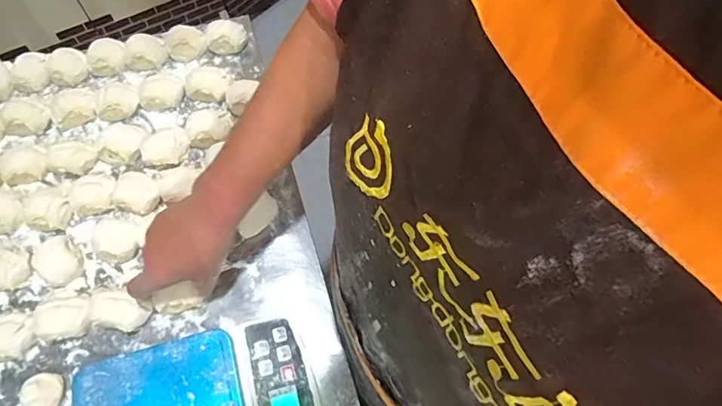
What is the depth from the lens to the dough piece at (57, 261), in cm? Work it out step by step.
Opposite edges: (43, 241), (70, 283)
Physical span parallel to the image plane ~ 5.5 cm
Span in pixels = sqrt((70 - 43)**2 + (283 - 241)**2) = 50 px
Focal length ~ 470 px
Depth = focal length * physical span / span in pixels = 470 * 5.5 / 50 = 51.7 cm
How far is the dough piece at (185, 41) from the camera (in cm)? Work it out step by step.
Opposite edges: (164, 43), (206, 43)
Physical span parallel to the image plane ~ 5.8 cm
Span in pixels = 206 - 164 = 42 px
Depth = focal length * physical span / span in pixels = 470 * 5.8 / 42 = 64.9 cm
